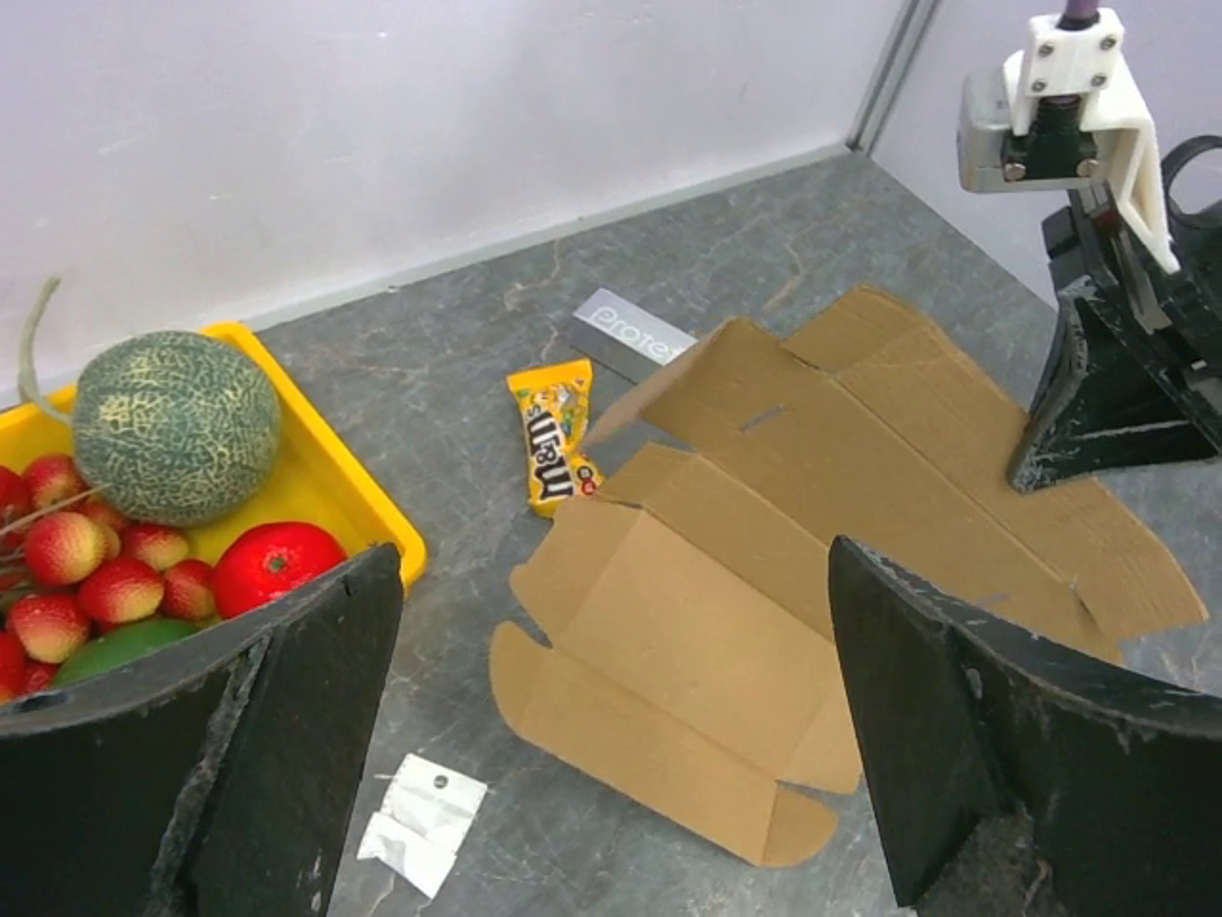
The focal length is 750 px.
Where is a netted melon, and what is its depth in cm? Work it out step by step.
Position in the image: (176, 411)
Endpoints: (143, 520), (204, 337)
Size in pixels = sqrt((204 - 143)**2 + (520 - 337)**2) = 193 px
Actual size ~ 11.4 cm
Depth = focal length * actual size / size in pixels = 750 * 11.4 / 193 = 44.3 cm
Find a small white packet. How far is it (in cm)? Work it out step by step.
Position in the image: (417, 830)
Endpoints: (382, 803), (460, 843)
Size in pixels = sqrt((460 - 382)**2 + (843 - 803)**2) = 88 px
Actual size ~ 4.9 cm
Depth = focal length * actual size / size in pixels = 750 * 4.9 / 88 = 41.8 cm
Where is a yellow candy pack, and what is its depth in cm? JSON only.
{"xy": [554, 392], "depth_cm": 56.9}
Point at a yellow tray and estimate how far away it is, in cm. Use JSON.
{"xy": [319, 486], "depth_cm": 52.2}
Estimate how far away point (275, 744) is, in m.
0.095
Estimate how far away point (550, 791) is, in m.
0.438
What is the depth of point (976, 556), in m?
0.366
